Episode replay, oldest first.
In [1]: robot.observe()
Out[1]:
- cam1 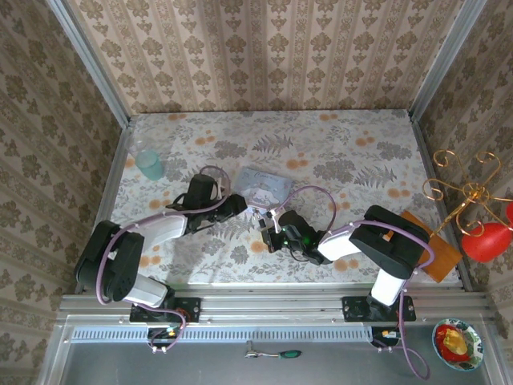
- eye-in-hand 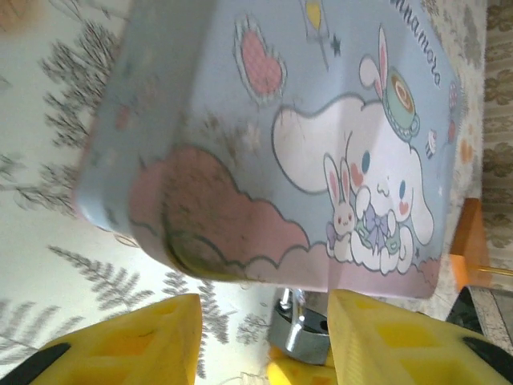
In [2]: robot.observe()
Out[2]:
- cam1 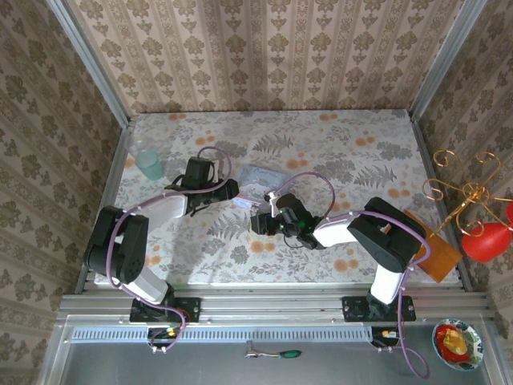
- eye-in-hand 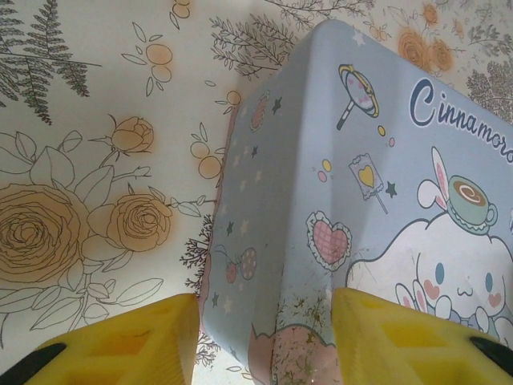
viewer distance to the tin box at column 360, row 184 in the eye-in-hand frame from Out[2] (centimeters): 10.9
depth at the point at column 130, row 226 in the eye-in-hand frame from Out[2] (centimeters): 13.8
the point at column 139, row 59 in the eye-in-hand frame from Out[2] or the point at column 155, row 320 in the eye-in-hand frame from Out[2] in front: point at column 155, row 320 in the eye-in-hand frame from Out[2]
